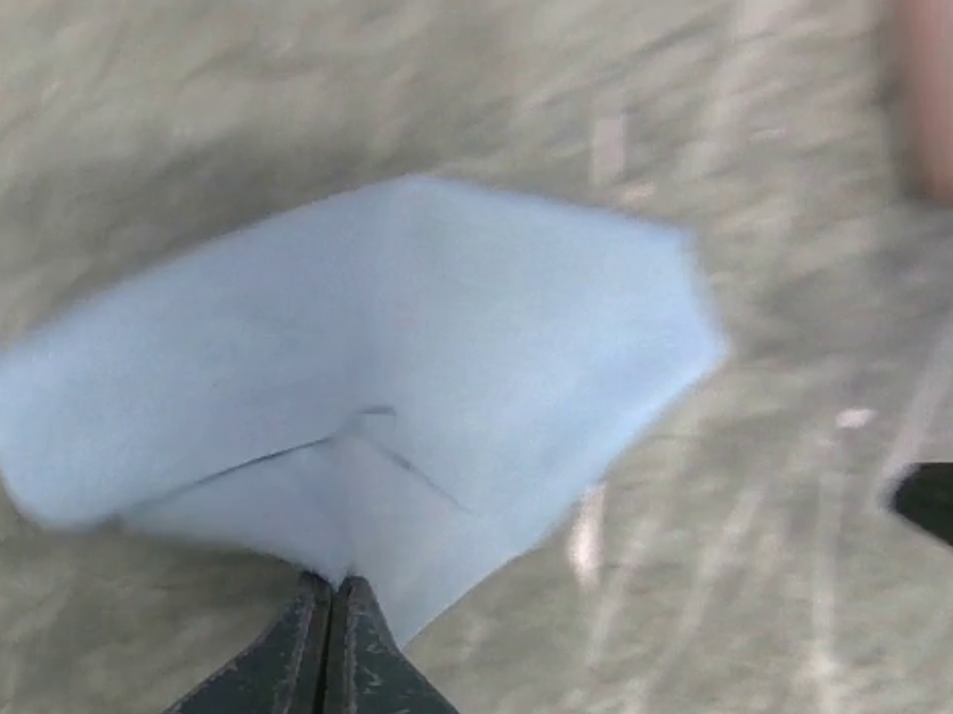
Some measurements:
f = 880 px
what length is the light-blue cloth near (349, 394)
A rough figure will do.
Around 13 centimeters long.
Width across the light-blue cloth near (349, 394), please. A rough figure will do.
Approximately 9 centimeters.
